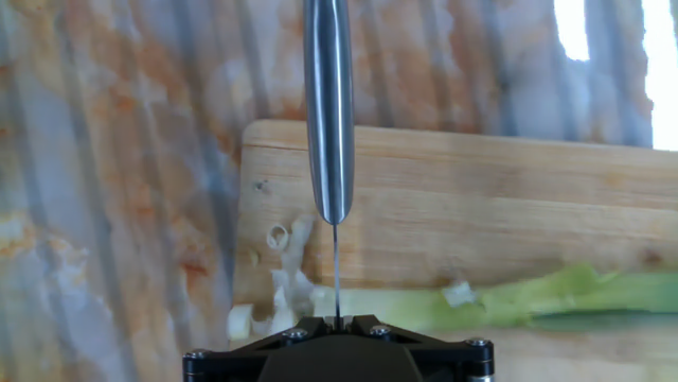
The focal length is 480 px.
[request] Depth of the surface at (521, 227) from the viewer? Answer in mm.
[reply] 308 millimetres
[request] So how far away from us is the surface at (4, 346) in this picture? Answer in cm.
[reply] 32.3 centimetres
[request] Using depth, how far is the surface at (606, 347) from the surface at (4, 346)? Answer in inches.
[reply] 15.7 inches
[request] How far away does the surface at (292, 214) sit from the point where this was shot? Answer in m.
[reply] 0.306 metres
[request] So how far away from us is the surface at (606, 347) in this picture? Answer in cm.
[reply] 31.0 centimetres
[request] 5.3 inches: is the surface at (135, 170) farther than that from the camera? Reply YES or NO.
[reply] YES
